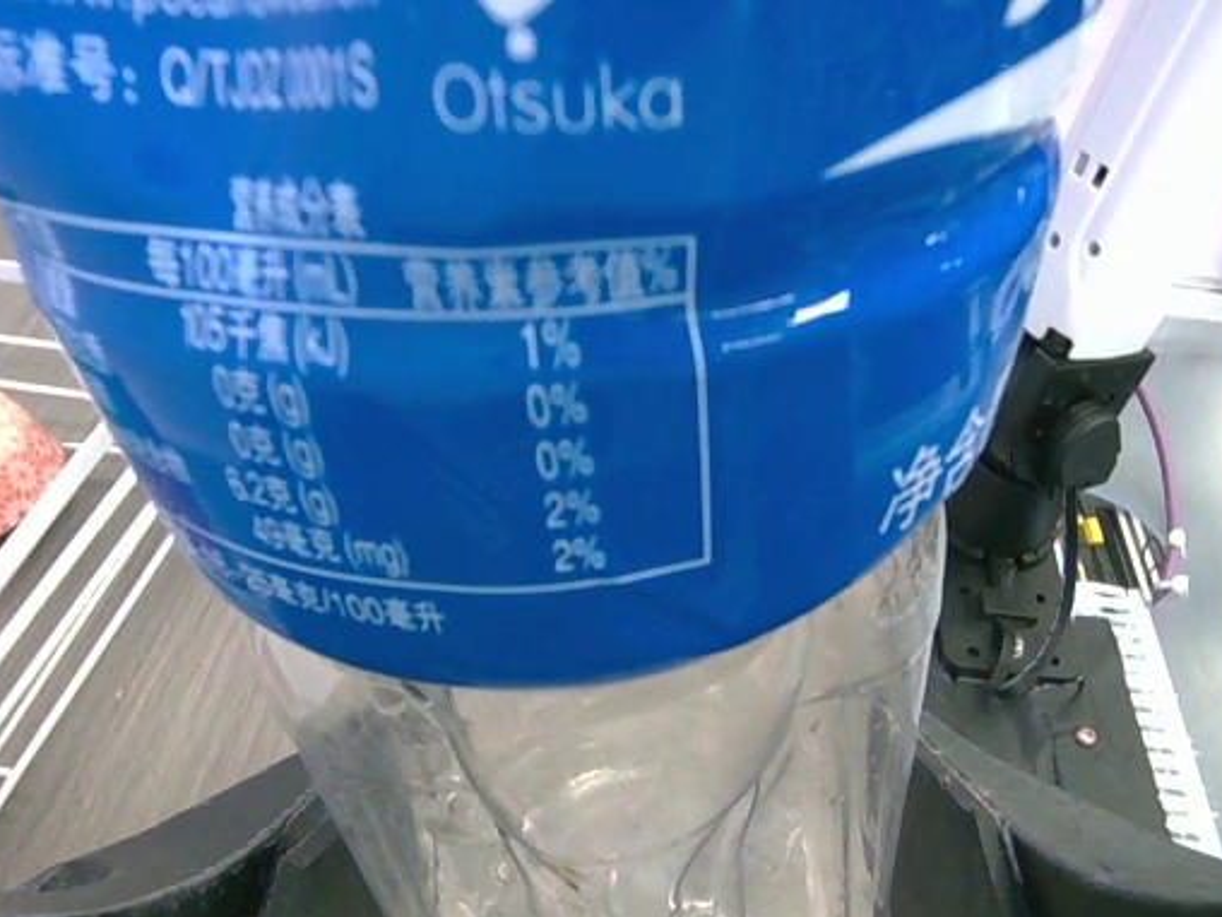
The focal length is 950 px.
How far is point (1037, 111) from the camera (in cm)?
5.3
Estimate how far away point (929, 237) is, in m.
0.052
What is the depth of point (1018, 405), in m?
0.414
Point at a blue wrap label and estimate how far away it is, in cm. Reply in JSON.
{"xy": [530, 342], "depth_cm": 4.8}
